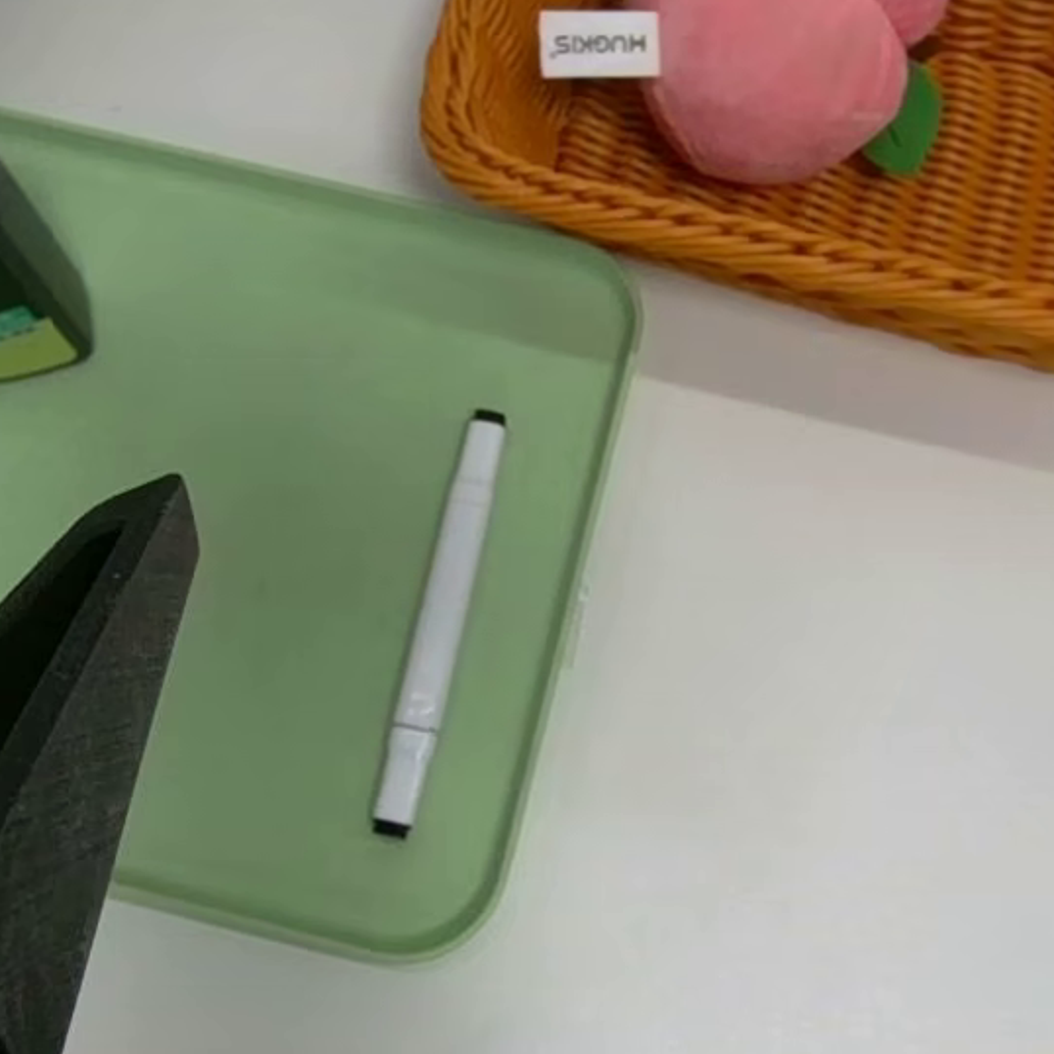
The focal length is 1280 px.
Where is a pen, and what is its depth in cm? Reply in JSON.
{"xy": [480, 451], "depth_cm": 45.3}
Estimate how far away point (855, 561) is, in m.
0.46
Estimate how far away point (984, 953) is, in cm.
42.5
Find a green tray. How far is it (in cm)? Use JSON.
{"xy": [324, 314], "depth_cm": 48.1}
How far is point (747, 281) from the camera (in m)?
0.48
